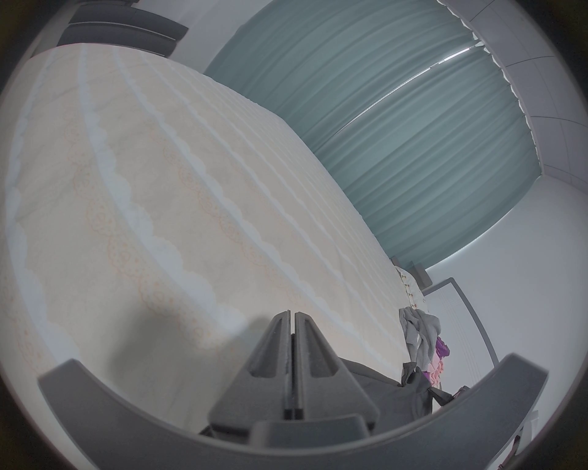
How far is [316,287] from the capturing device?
178 mm

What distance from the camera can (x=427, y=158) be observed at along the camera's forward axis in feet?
3.373

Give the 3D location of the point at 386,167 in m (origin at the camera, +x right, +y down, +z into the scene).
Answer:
(0.797, -0.584, 1.190)

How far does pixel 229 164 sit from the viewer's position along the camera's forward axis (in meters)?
0.175

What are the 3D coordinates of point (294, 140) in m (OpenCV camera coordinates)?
(0.002, -0.473, 0.725)

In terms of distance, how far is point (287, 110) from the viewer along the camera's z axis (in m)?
1.197

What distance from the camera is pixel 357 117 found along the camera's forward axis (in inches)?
42.18

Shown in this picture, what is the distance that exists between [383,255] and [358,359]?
939 millimetres

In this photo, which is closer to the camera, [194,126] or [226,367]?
[226,367]

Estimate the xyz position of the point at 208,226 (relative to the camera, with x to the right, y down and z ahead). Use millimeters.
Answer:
(-64, -6, 112)

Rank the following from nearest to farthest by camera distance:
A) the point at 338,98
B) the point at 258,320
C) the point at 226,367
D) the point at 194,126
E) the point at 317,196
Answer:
1. the point at 226,367
2. the point at 258,320
3. the point at 194,126
4. the point at 317,196
5. the point at 338,98

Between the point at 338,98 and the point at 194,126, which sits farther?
the point at 338,98

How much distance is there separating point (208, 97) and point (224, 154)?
8.45 inches

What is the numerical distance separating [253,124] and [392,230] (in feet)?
5.069

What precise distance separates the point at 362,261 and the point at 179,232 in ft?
1.362

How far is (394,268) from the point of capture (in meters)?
1.156

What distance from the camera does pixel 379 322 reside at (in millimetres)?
276

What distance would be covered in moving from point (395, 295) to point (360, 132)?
125.0 centimetres

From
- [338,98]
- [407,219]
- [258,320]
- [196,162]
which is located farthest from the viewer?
[407,219]

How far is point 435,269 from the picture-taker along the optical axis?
1.353 meters

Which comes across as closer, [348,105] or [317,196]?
[317,196]

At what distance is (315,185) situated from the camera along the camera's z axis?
1.486ft

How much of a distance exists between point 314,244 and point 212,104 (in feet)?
1.076
